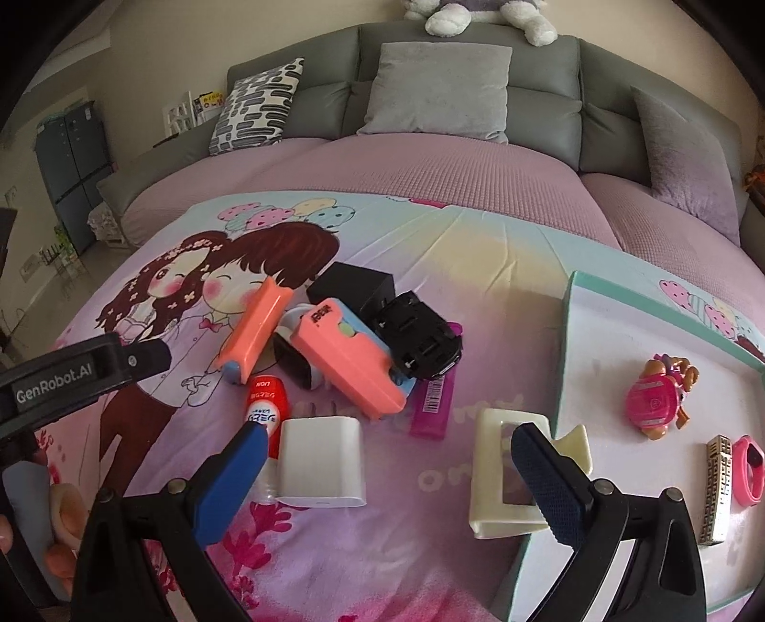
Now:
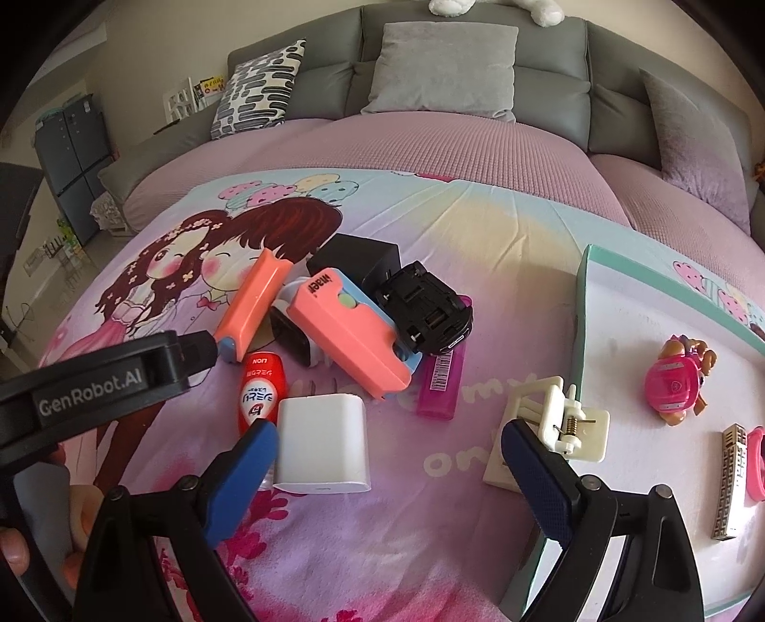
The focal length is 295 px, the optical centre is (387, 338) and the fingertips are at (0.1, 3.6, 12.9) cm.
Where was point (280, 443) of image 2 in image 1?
[283, 460]
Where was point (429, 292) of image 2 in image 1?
[422, 322]
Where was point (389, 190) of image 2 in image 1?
[385, 217]
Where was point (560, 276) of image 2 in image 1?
[546, 300]
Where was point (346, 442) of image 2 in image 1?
[344, 460]
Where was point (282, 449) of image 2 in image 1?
[285, 466]
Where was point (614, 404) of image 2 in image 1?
[596, 420]
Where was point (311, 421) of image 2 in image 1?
[312, 440]
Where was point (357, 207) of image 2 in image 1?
[353, 234]
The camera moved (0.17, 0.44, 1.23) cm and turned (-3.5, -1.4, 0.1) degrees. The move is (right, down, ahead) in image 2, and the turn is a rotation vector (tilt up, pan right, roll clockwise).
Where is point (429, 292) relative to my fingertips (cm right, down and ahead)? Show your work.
Match in image 1: (422, 322)
Lens distortion: small
With the camera's turn undone = (422, 322) rotated by (3.5, 1.4, -0.1) degrees = (429, 304)
Parallax in y = 304 − 292 = 12 px
Pixels from centre = 304 − 338 = -34 px
Depth = (focal length × move down − pixels from centre × move ahead) ÷ parallax = (295 × 0.44 − (-34) × 1.23) ÷ 12 = (129.8 − (-41.82)) ÷ 12 = 171.62 ÷ 12 = 14.3 cm
Right of the camera = (x − centre x) × depth ÷ focal length = (429 − 387) × 14.3 ÷ 295 = 2.0 cm
Down from the camera = (y − centre y) × depth ÷ focal length = (292 − 338) × 14.3 ÷ 295 = -2.2 cm
Offset = (right, down, depth) − fingertips = (2.0, -2.2, 14.3) − (0.1, 3.6, 12.9) = (1.9, -5.8, 1.4) cm
If I closed now, would that point be between the fingertips? no
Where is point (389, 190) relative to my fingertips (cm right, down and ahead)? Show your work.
Match in image 1: (385, 217)
Lens distortion: small
With the camera's turn undone = (385, 217) rotated by (3.5, 1.4, -0.1) degrees = (392, 195)
Parallax in y = 195 − 190 = 5 px, too small to triangulate
Estimated depth ≈ 28.7 cm
Right of the camera ≈ 0.2 cm
Down from the camera ≈ -15.8 cm
Offset = (right, down, depth) − fingertips = (0.2, -15.8, 28.7) − (0.1, 3.6, 12.9) = (0.1, -19.4, 15.8) cm
If I closed now, would that point be between the fingertips? no
